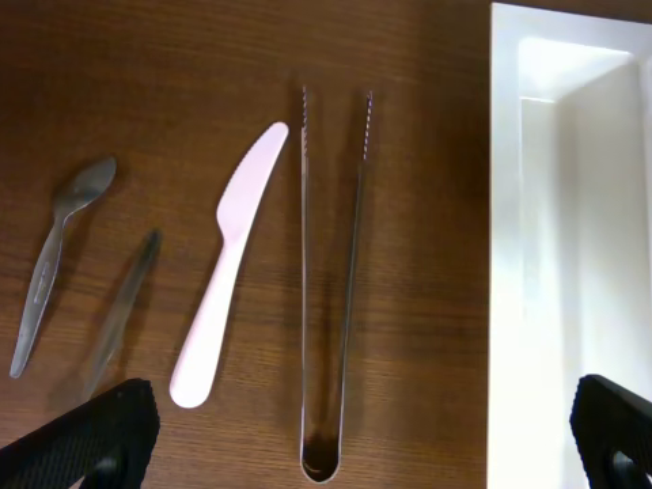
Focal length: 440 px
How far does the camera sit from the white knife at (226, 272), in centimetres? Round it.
roughly 26 centimeters
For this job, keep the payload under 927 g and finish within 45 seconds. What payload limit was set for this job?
Under 927 g
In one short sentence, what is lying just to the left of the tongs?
A pale pink knife is just to the left of the tongs.
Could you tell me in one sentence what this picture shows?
Several utensils, including a grey spoon, a pale pink knife and metal tongs, lie on a brown wood-grain surface beside a white container, with black gripper fingers at the edges.
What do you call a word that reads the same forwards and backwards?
It is called a palindrome.
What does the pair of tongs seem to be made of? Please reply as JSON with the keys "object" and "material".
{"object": "tongs", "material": "metal"}
